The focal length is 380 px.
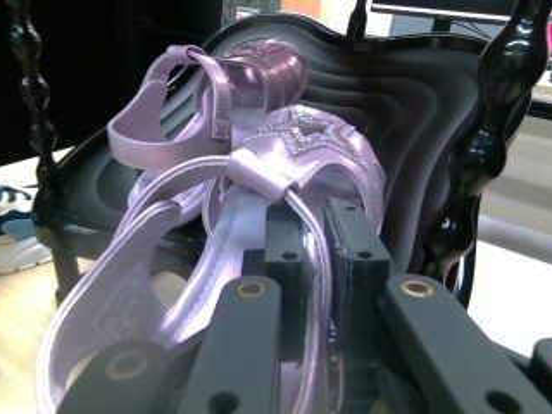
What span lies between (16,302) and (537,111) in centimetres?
132.6

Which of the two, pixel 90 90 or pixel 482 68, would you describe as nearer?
pixel 482 68

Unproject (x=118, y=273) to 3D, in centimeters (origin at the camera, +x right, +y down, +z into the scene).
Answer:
(-5.6, 2.4, 13.4)

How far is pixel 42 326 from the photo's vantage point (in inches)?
11.33

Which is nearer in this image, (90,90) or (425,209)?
(425,209)

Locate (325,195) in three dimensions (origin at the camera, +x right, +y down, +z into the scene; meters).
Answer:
(0.017, -0.004, 0.132)

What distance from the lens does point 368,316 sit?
7.9 centimetres

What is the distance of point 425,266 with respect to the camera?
0.13 m

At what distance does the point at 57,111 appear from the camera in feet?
5.03

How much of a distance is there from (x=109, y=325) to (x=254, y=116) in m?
0.18

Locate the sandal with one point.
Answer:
(257, 214)

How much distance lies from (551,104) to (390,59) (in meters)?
1.05

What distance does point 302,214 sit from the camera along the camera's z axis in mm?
99

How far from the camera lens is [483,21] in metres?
1.40

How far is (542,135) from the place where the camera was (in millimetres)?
1274

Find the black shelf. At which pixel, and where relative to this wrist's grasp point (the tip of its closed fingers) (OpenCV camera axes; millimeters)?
(421, 147), offset (88, -46, 138)

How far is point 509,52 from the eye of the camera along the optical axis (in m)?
0.10

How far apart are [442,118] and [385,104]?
0.04 m

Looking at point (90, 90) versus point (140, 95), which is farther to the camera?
point (90, 90)
